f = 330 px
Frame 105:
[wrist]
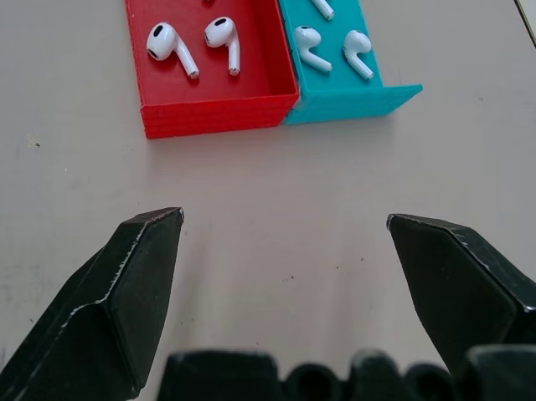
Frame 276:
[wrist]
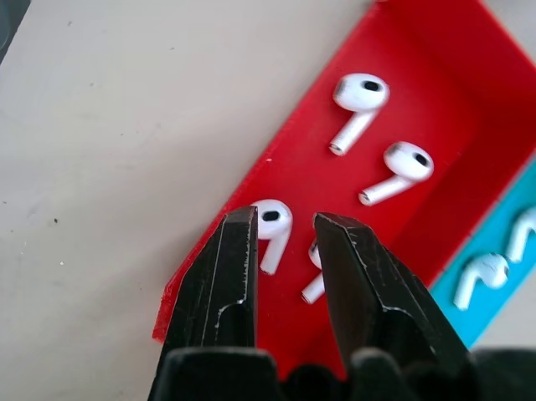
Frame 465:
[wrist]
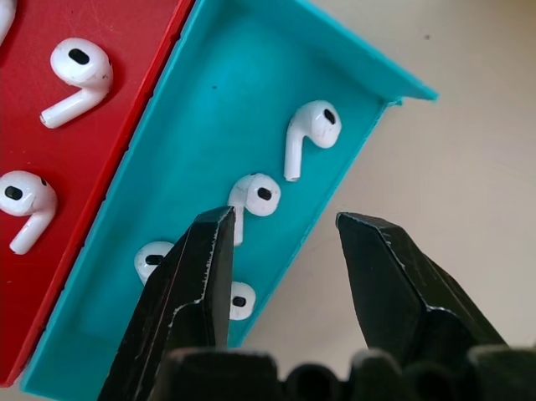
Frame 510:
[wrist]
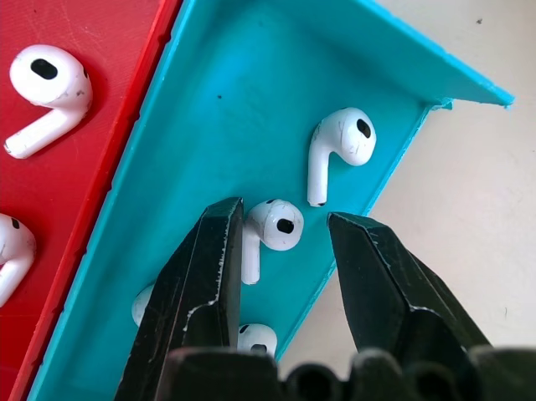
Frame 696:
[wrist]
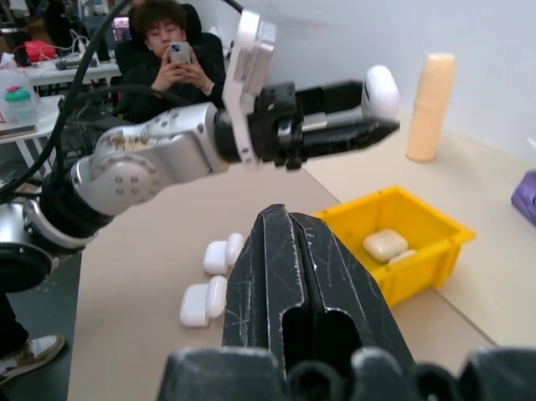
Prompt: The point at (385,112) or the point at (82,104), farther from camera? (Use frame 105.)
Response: point at (385,112)

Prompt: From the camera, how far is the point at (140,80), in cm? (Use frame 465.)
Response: 10.9

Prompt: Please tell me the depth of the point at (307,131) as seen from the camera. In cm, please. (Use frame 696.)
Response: 25.2

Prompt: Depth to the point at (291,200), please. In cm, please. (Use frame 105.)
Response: 17.2

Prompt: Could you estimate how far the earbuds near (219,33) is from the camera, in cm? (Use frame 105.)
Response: 17.3

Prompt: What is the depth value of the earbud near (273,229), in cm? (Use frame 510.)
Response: 9.3

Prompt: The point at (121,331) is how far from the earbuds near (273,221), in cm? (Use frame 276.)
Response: 7.5

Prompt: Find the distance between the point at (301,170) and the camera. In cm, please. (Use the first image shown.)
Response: 17.8

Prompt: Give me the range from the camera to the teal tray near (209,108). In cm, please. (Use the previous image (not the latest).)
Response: 9.2

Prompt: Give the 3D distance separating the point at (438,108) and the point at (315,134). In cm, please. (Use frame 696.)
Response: 43.3

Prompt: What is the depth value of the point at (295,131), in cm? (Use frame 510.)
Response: 9.9

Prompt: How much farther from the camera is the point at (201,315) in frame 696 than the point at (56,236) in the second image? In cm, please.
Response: 21.5

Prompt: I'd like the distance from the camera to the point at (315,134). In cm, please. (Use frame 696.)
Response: 24.8

